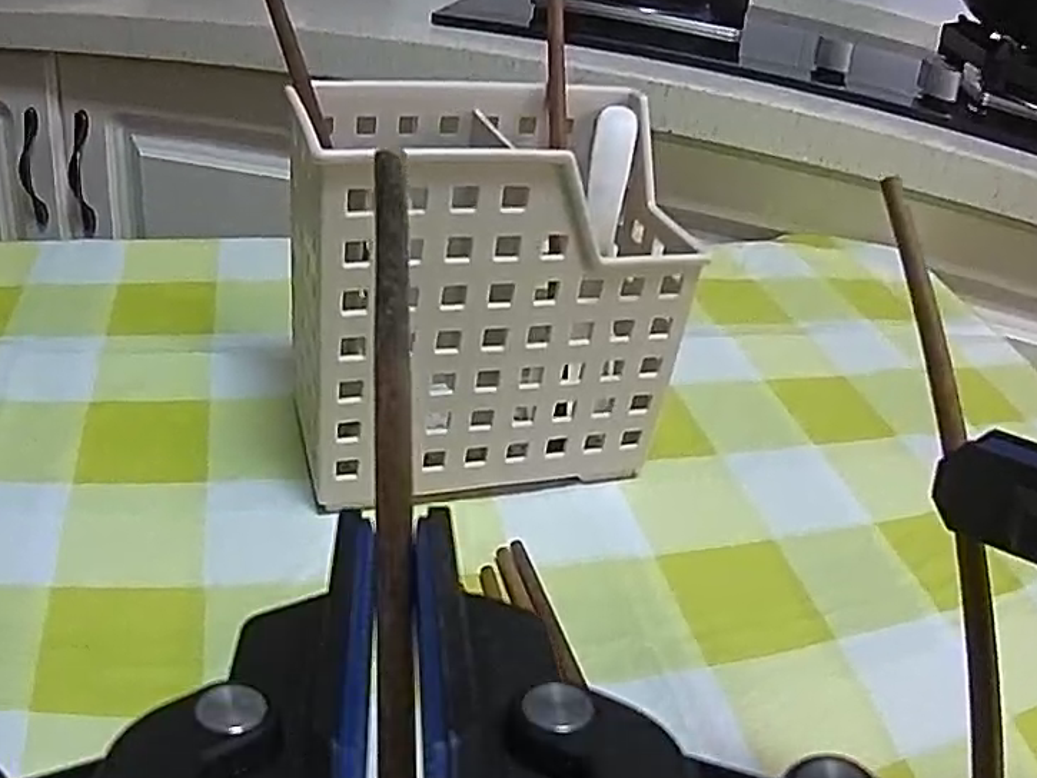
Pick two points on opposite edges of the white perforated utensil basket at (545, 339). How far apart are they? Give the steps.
Physical span: about 16.1 cm
Edges: (496, 83), (500, 489)
Span in the image = sqrt((500 - 496)^2 + (489 - 83)^2) = 406 px
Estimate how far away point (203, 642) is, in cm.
27.6
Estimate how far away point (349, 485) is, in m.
0.329
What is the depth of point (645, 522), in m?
0.341
